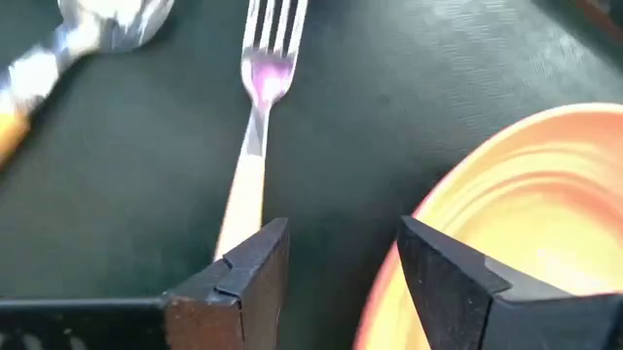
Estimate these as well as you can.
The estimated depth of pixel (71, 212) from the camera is 0.122 meters.
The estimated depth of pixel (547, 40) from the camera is 0.188 meters.
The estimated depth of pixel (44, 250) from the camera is 0.119 meters.
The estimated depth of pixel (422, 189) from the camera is 0.161 meters.
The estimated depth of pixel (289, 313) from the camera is 0.140 meters.
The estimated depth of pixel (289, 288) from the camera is 0.141 meters.
